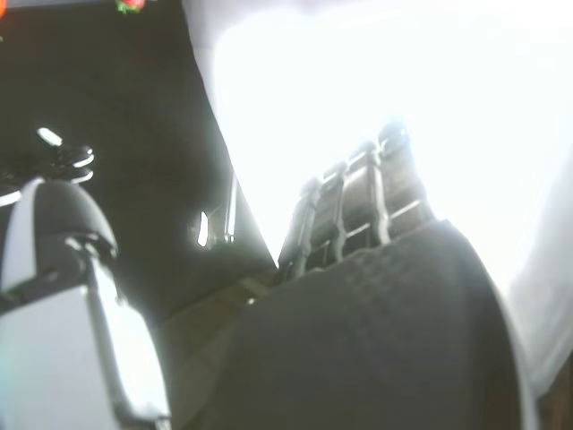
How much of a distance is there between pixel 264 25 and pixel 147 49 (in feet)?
1.017

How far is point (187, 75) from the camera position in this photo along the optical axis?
0.670 meters

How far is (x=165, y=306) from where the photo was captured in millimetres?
1058

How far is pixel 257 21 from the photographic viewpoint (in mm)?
485

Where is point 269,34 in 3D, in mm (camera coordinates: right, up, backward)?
(-60, 318, -481)

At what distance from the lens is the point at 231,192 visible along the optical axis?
0.720 metres

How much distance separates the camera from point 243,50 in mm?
525

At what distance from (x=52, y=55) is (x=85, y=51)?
60mm

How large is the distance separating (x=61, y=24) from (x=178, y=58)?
0.213m

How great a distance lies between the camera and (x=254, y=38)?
1.645 feet

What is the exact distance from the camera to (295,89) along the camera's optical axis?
0.495m

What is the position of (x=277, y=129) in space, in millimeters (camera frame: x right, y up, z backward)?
(-56, 188, -557)

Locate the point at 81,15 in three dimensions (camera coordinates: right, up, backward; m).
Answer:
(-0.434, 0.412, -0.553)

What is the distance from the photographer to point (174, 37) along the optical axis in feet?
2.041

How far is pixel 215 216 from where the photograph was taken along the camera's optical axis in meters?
0.678
